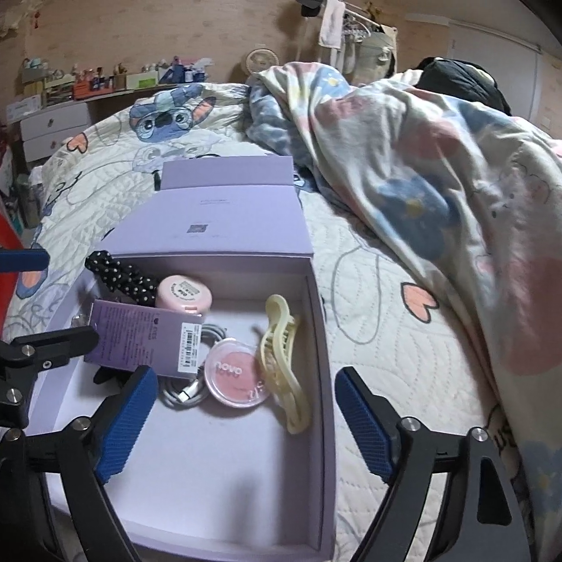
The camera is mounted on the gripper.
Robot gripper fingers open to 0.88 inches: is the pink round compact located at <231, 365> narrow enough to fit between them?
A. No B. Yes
A. No
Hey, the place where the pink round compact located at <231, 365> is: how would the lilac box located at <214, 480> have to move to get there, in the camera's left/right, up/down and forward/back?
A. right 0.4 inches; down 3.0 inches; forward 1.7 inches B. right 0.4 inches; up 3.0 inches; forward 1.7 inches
B. right 0.4 inches; up 3.0 inches; forward 1.7 inches
